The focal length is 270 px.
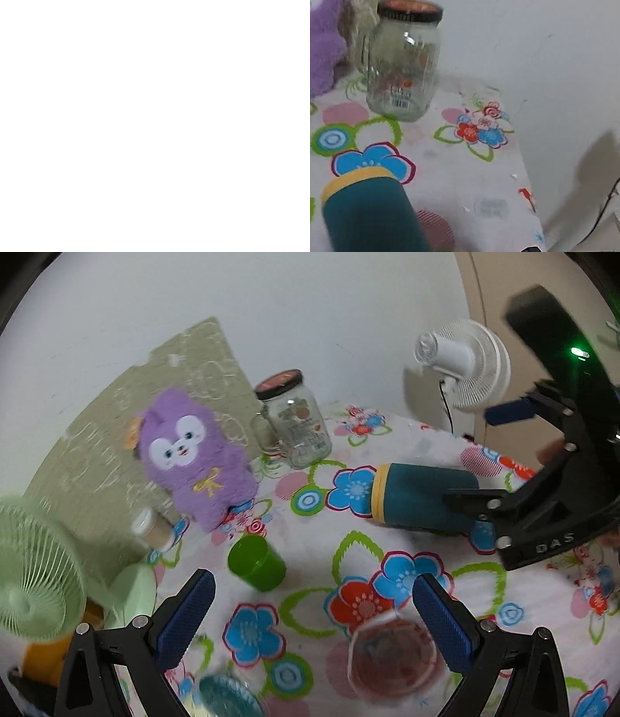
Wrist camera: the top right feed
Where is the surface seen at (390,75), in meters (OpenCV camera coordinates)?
(-0.082, -0.058, 0.293)

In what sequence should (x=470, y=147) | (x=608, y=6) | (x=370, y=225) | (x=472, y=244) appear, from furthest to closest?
(x=608, y=6), (x=470, y=147), (x=472, y=244), (x=370, y=225)

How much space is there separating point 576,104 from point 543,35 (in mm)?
169

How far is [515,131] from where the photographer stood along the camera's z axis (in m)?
0.56

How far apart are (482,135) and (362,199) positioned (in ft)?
0.70

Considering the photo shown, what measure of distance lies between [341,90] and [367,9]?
0.14 meters

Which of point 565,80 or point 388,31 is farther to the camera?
point 565,80

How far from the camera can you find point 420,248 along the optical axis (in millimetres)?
156

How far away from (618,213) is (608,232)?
578 mm

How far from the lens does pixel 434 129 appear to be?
336 mm

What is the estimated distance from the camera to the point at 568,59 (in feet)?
1.54

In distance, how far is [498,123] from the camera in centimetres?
38.6

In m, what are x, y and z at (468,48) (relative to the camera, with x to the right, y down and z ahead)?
(0.009, -0.129, 0.443)

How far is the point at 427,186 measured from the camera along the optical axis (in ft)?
0.86

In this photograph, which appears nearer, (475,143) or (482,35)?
(475,143)

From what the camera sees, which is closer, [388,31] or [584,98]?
[388,31]

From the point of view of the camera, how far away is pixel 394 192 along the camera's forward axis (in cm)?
18.0

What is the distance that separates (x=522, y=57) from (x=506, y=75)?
4.4cm

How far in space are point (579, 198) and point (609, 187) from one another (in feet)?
0.35

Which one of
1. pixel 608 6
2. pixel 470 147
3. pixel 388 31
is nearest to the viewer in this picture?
pixel 388 31

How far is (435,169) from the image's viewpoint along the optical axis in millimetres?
282

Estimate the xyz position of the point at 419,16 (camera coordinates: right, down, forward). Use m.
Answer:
(-0.041, -0.114, 0.260)

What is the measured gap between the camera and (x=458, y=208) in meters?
0.25
